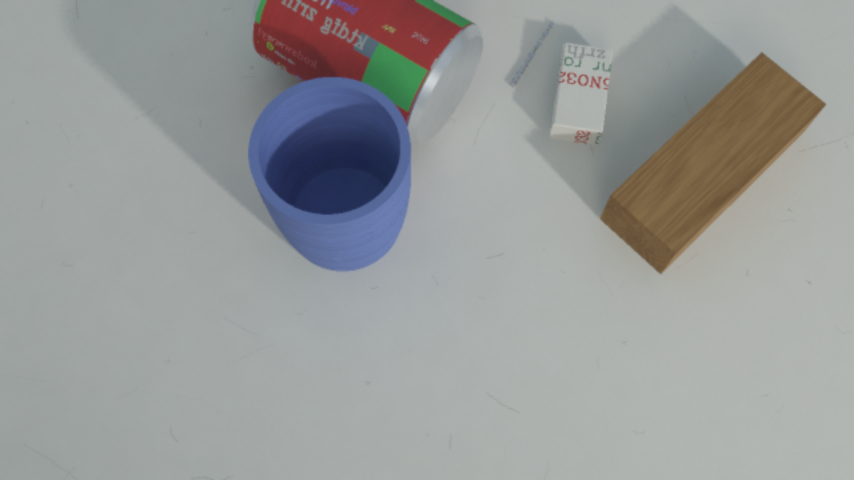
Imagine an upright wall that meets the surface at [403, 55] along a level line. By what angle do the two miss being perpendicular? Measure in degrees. 20°
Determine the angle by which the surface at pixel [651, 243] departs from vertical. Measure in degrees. 0°
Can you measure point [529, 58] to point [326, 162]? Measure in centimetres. 14 cm
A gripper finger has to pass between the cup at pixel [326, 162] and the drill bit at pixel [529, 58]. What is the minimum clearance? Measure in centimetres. 9 cm
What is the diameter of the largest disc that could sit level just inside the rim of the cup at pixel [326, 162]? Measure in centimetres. 7 cm
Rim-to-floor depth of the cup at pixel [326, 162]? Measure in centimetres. 8 cm
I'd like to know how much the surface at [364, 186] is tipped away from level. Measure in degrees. 0°
